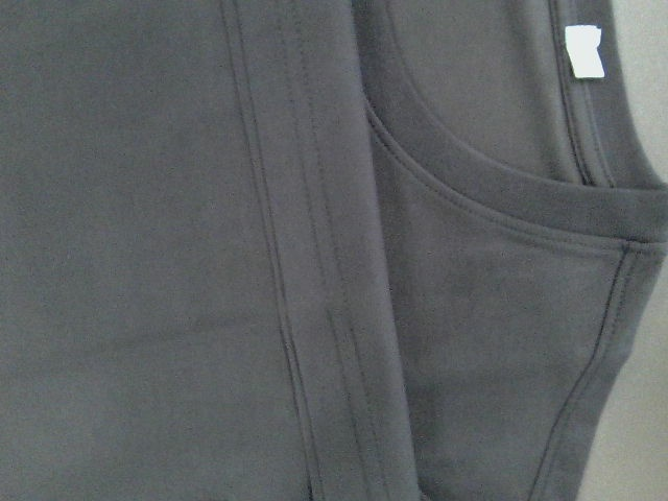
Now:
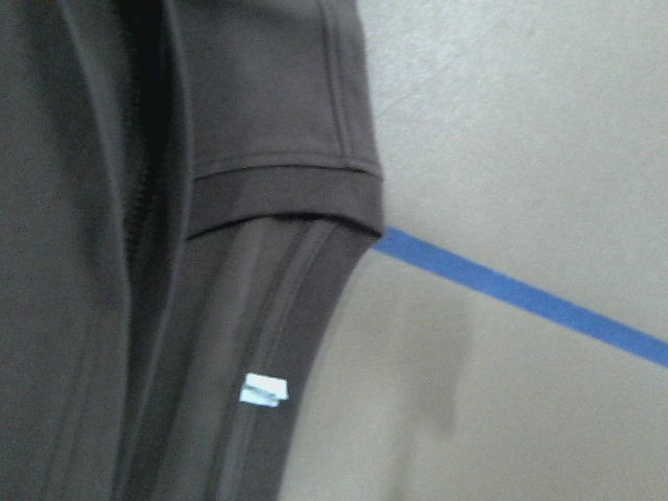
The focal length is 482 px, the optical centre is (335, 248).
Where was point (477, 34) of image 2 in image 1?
out of view
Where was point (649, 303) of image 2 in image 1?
out of view
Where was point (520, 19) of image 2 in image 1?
out of view
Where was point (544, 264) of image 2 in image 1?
out of view
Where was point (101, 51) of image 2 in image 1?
out of view
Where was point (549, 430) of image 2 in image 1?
out of view
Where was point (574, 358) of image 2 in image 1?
out of view
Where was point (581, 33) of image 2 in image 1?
out of view
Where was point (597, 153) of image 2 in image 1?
out of view
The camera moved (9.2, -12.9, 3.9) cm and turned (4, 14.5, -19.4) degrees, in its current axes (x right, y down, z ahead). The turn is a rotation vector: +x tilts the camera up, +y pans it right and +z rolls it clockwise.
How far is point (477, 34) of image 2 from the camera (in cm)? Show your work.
Same point in image 1: out of view, so can't triangulate
Estimated depth ≈ 18.7 cm
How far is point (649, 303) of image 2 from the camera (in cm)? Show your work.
Same point in image 1: out of view, so can't triangulate
Estimated depth ≈ 20.8 cm
